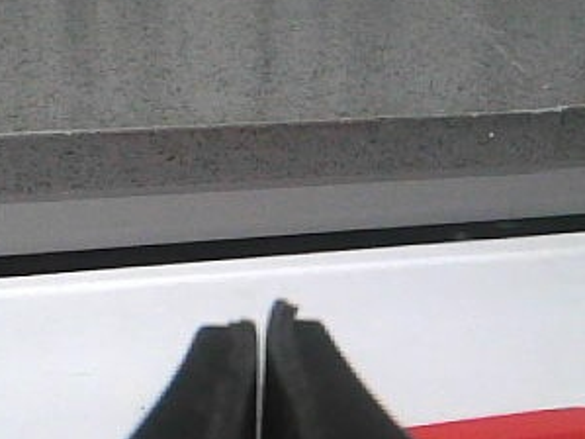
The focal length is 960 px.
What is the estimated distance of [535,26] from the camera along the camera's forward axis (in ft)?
2.331

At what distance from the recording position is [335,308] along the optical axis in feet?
1.876

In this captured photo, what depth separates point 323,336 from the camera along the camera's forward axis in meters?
0.117

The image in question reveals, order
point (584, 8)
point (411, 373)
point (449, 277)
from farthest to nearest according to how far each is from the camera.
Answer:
1. point (584, 8)
2. point (449, 277)
3. point (411, 373)

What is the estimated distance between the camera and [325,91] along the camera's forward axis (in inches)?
23.50

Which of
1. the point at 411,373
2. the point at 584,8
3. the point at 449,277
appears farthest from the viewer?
the point at 584,8

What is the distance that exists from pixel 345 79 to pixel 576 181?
168 millimetres

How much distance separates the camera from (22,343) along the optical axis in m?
0.525

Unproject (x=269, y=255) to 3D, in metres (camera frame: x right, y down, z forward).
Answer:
(-0.015, 0.023, 0.625)

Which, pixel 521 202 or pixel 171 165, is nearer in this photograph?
pixel 171 165

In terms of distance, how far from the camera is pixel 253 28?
26.72 inches

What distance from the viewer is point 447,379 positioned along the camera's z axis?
1.720ft

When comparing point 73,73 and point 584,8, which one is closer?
point 73,73

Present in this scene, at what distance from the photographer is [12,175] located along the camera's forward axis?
534 mm

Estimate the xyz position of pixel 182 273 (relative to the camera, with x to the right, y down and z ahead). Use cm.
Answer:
(-6.7, 3.3, 58.9)

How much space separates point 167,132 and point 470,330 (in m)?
0.208

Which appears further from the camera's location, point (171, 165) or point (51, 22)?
point (51, 22)

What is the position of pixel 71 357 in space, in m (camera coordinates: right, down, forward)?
(-0.119, 0.074, 0.519)

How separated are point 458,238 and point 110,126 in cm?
25.0

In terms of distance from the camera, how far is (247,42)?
0.657 meters

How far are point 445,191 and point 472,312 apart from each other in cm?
8.7

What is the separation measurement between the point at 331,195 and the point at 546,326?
149mm

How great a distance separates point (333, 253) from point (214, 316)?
100mm
